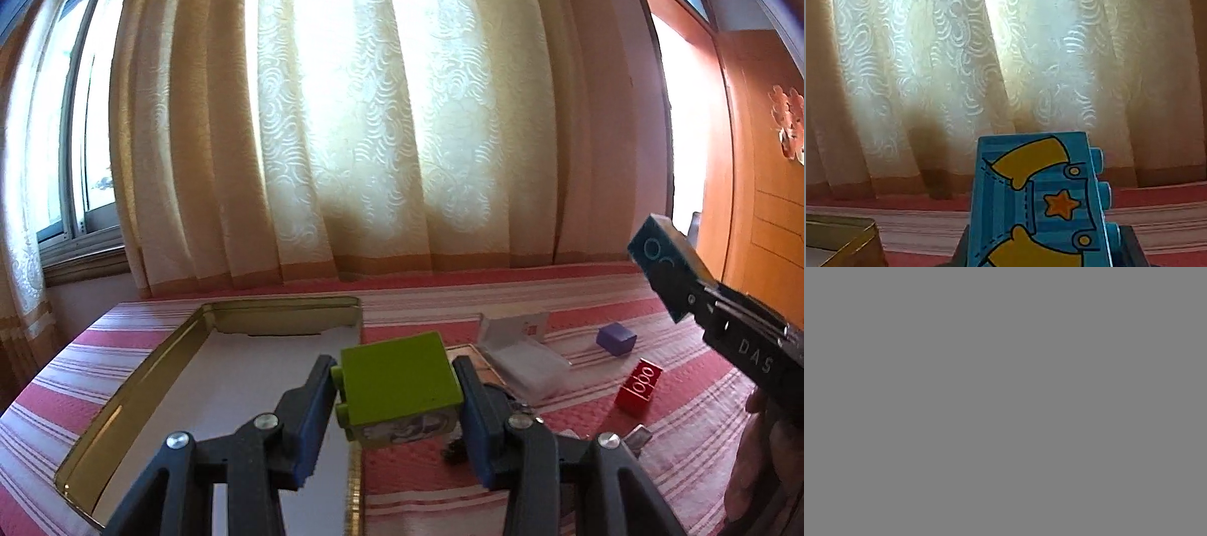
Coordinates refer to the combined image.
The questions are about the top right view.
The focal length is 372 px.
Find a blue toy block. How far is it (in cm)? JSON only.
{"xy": [1039, 236], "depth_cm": 9.9}
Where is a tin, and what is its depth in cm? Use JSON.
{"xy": [837, 266], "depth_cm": 27.3}
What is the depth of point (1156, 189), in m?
0.499
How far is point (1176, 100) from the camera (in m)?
0.479
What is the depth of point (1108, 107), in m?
0.484
